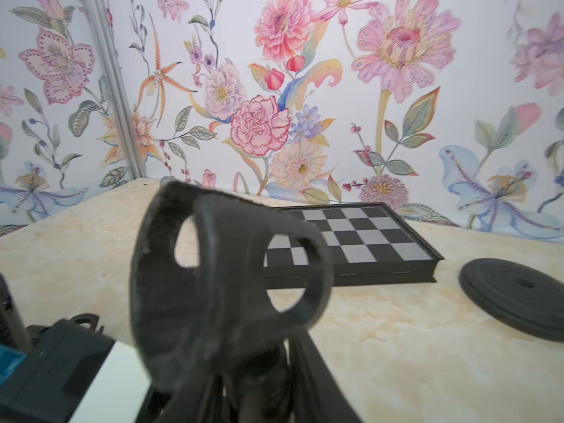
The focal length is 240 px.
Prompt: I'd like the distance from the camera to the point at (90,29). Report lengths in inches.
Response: Approximately 21.2 in.

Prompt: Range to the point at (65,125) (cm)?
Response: It's 52.3 cm away.

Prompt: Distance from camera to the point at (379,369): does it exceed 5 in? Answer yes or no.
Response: yes

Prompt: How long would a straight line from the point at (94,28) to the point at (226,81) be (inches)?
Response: It comes to 15.0 in.

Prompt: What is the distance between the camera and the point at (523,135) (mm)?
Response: It's roughly 429 mm from the lens.

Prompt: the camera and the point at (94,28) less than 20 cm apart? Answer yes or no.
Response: no

